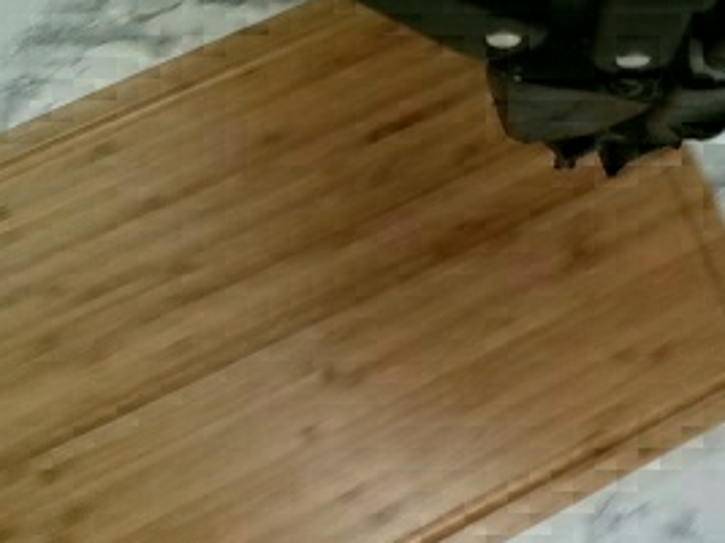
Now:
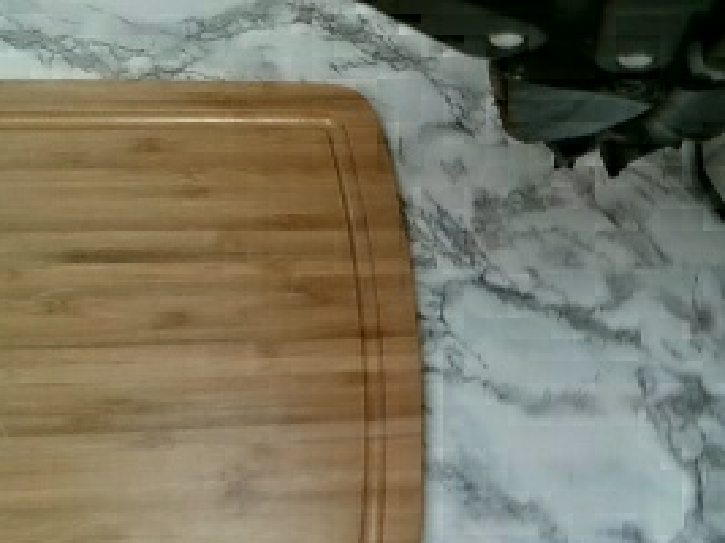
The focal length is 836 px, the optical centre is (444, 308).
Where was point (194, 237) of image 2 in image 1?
[448, 88]
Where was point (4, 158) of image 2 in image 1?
[279, 89]
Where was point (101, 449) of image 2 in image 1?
[465, 266]
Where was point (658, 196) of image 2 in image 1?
out of view
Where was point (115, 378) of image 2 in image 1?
[448, 213]
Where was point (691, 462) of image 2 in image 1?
out of view
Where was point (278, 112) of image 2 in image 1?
out of view
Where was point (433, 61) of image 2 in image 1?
out of view
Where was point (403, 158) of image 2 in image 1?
out of view
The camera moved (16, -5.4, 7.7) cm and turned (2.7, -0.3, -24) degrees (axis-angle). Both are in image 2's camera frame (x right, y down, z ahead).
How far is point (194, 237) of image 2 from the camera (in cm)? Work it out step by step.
Same point in image 1: (448, 88)
Lens distortion: small
With the camera's turn undone = (448, 88) rotated by (-2.7, 0.3, 24) degrees = (532, 150)
Parallax in x = 532 - 194 = 338 px
Pixels from centre = 532 - 444 = 88 px
Depth = (focal length × move right - pixels from centre × move ahead) / parallax = (836 × 16 - 88 × 7.7) / 338 = (13376 - 677.6) / 338 = 12698.4 / 338 = 37.6 cm
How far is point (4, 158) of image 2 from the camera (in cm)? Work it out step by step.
Same point in image 1: (279, 89)
Lens distortion: small
With the camera's turn undone = (279, 89) rotated by (-2.7, 0.3, 24) degrees = (379, 83)
Parallax in x = 379 - 4 = 375 px
Pixels from centre = 379 - 444 = -65 px
Depth = (focal length × move right - pixels from centre × move ahead) / parallax = (836 × 16 - (-65) × 7.7) / 375 = (13376 - (-500.5)) / 375 = 13876.5 / 375 = 37.0 cm
